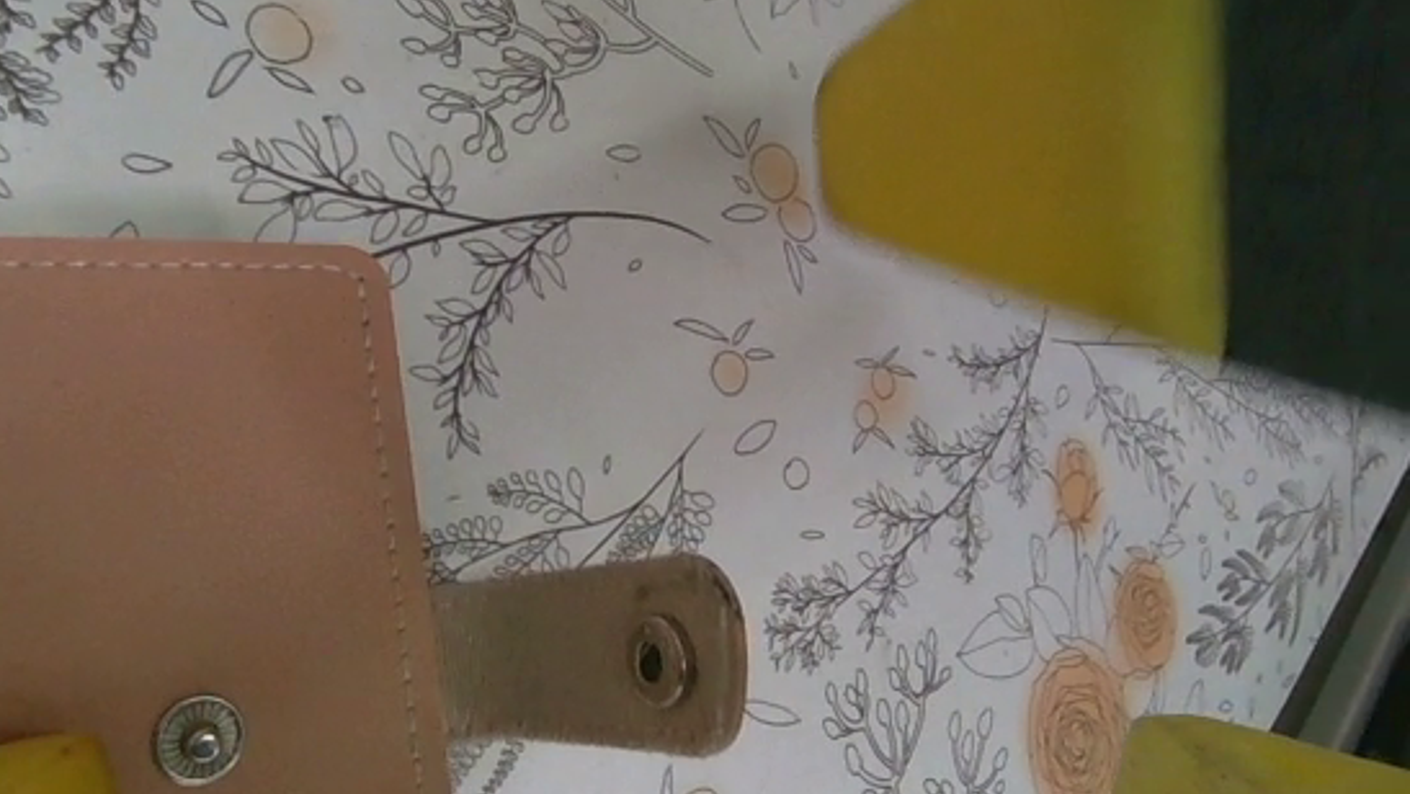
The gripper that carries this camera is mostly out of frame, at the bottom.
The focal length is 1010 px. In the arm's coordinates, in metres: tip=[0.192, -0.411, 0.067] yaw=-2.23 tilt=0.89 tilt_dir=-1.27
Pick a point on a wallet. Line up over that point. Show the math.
Wallet: at (88, 483)
Spot straight below the gripper: (478, 754)
Error right in the image ≈ -0.044 m
Error up in the image ≈ 0.028 m
Image right, in the arm's axes = (cos(yaw), sin(yaw)) = (cos(-2.23), sin(-2.23)) = (-0.612, -0.790)
Image up, in the arm's axes = (-sin(yaw), cos(yaw)) = (0.790, -0.612)
Move = error right × image right + error up × image up = -0.044 × (-0.612, -0.790) + 0.028 × (0.790, -0.612) = (0.049, 0.018) m
New position = tip + move = (0.192, -0.411) + (0.049, 0.018) = (0.241, -0.393) m
Length of the move = √(0.049² + 0.018²) = 0.052 m
Already lined up (within 0.02 m)? 0.052 ≥ 0.02, so no
